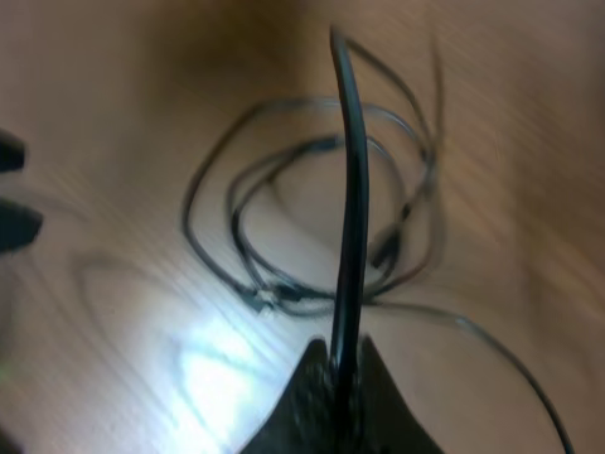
Question: Find the depth of the spot at pixel 218,30. (in m) Leave out the unit.
Answer: 0.349

Question: What is the direct line distance between the spot at pixel 218,30 and the spot at pixel 315,276? (in m) Leave out the unit.
Answer: 0.222

Question: distance from camera to the spot at pixel 566,344? (in m) Leave out the unit.
Answer: 0.287

Question: What's the camera depth reading for the spot at pixel 315,276? (in m) Leave out the unit.
Answer: 0.324

Question: How far is the spot at pixel 52,269 from me, looking through this camera? (in m) Leave out the unit.
Answer: 0.367

